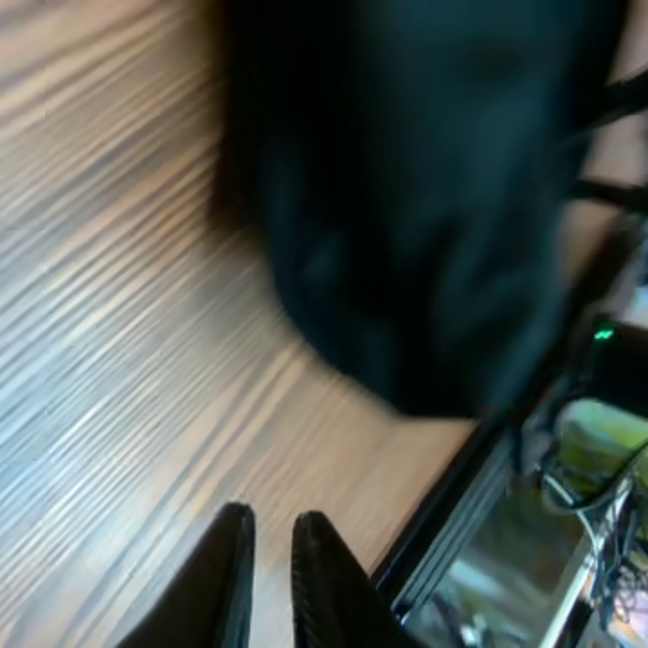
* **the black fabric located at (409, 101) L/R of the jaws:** right
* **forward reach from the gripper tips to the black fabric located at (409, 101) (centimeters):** 9.2
